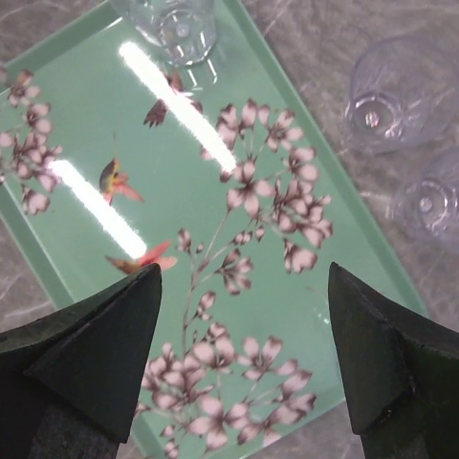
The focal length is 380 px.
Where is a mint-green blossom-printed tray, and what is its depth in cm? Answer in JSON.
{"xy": [118, 162], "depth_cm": 37.4}
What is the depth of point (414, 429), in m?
0.066
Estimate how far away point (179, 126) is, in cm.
37.1
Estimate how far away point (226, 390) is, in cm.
37.4
